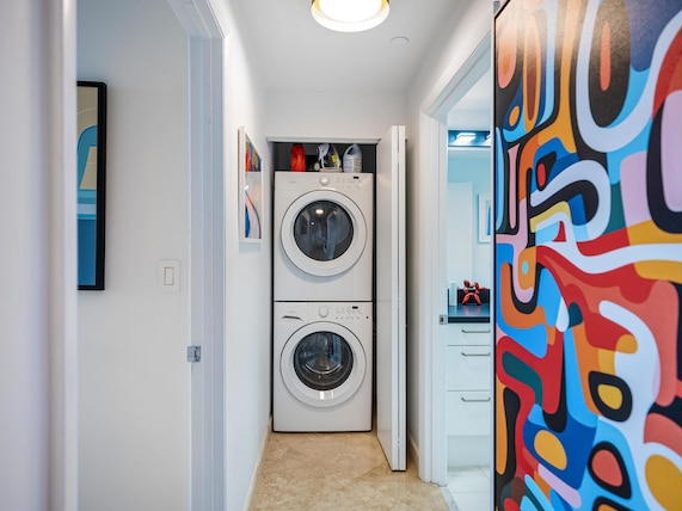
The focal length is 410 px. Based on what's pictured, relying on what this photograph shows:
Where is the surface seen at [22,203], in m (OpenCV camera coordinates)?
(-0.40, -0.07, 0.51)

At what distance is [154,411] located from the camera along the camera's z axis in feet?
5.58

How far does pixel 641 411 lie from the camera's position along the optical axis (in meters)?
0.72

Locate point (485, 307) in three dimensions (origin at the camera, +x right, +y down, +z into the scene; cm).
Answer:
(104, 37, 297)

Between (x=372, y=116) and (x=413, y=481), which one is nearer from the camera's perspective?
(x=413, y=481)

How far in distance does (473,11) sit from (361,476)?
241 centimetres

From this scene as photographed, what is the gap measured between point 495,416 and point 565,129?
879mm

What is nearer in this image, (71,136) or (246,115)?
(71,136)

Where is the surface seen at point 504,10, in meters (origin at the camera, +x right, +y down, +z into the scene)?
(0.50, -0.74, 1.25)

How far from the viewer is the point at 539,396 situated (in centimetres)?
103

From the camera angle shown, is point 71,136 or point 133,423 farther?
point 133,423

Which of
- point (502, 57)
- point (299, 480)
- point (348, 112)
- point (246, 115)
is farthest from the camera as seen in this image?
point (348, 112)

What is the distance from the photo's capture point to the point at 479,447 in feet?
8.42

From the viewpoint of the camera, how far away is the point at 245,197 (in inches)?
71.8

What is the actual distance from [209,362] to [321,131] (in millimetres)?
1953

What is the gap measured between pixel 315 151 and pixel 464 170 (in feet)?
3.95

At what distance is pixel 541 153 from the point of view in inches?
40.1

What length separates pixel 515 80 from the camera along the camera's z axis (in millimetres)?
1169

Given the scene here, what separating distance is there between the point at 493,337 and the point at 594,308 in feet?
1.70

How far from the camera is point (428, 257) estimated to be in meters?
2.28

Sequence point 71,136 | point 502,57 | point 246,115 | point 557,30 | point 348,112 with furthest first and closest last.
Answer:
point 348,112 > point 246,115 > point 502,57 > point 557,30 > point 71,136

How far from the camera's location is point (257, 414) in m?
2.36

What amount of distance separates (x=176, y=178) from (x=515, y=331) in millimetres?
1378
